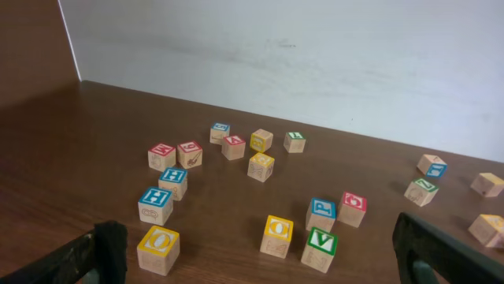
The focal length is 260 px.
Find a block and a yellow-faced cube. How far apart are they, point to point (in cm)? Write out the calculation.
Block: at (277, 237), depth ≈ 27.7 cm
Yellow-faced cube: at (261, 162), depth ≈ 39.7 cm
Difference in the image plane ≈ 7.2 cm
Depth difference = 39.7 - 27.7 = 12.0 cm
Distance = √(difference in the image plane² + depth difference²) = √(7.2² + 12.0²) = 14.0 cm
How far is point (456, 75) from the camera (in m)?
0.52
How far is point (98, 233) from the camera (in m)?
0.08
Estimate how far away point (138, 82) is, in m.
0.65
